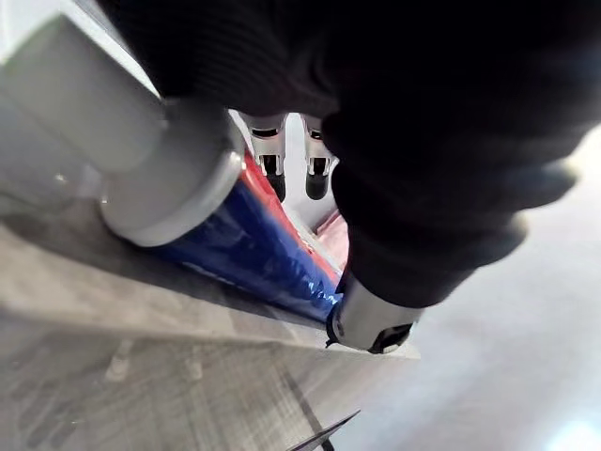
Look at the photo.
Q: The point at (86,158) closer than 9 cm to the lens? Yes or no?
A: yes
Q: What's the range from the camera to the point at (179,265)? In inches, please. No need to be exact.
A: Approximately 3 in.
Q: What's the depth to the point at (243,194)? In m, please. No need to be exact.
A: The depth is 0.07 m.
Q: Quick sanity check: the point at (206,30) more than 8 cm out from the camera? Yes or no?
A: no
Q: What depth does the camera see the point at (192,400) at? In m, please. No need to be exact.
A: Approximately 0.08 m.
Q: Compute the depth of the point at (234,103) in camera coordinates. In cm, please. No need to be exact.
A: Close to 7 cm.
